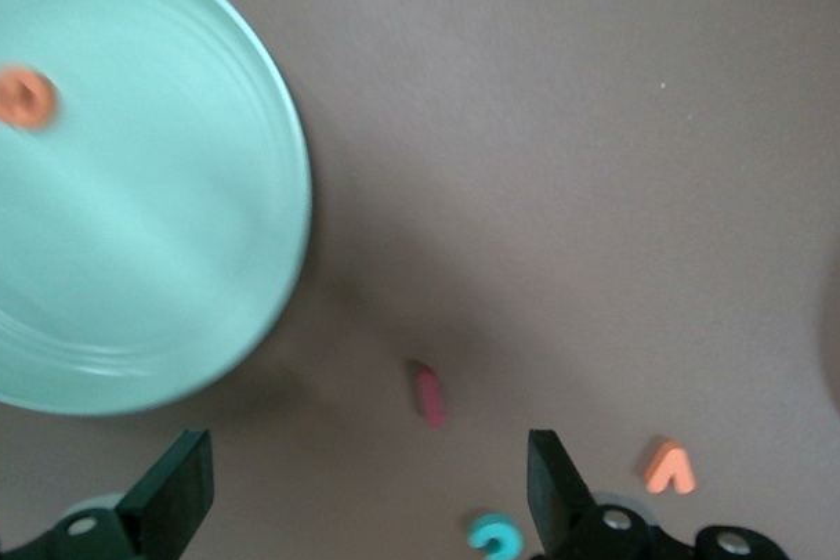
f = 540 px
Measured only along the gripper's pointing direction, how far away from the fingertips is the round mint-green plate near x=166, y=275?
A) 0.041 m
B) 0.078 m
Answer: B
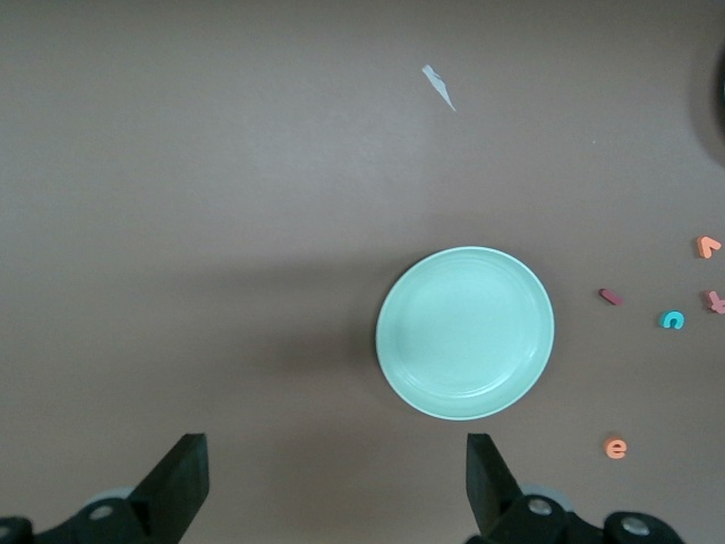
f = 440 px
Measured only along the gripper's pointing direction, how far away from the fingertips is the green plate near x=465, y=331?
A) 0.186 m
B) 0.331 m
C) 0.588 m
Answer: B
